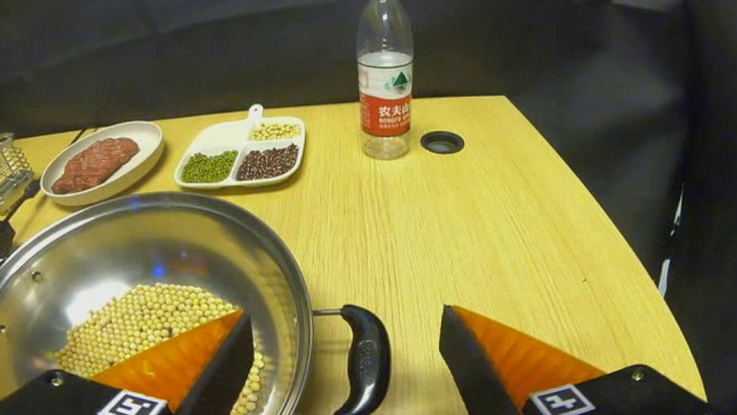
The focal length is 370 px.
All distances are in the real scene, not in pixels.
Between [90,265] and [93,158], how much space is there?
0.844 feet

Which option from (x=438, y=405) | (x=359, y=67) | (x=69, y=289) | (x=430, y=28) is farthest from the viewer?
(x=430, y=28)

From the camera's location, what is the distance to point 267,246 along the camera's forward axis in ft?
0.763

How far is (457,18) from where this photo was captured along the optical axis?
1.467 feet

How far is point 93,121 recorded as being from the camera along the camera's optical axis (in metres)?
0.542

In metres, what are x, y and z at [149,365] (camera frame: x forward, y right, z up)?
(0.095, -0.070, -0.062)

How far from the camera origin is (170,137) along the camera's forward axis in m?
0.499

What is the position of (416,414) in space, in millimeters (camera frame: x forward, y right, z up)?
(189, 32, -144)

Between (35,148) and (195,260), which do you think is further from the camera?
(35,148)

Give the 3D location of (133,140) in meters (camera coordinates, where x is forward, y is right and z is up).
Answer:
(0.473, -0.362, 0.109)

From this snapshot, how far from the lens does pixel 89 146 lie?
458mm

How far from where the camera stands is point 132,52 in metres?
0.462

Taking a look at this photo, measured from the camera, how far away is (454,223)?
326 mm

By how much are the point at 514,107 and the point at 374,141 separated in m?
0.258

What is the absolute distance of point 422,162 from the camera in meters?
0.409

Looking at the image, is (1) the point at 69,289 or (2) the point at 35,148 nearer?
(1) the point at 69,289

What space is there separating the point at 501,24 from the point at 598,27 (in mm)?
175

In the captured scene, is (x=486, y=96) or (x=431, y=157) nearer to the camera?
(x=431, y=157)

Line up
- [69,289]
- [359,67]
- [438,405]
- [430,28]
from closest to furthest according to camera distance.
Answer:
[438,405] → [69,289] → [359,67] → [430,28]

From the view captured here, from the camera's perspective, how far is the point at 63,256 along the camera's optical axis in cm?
24.0

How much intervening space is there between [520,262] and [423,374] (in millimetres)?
132

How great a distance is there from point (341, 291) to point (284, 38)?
1.363 ft

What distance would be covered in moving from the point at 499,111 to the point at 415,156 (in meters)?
0.187
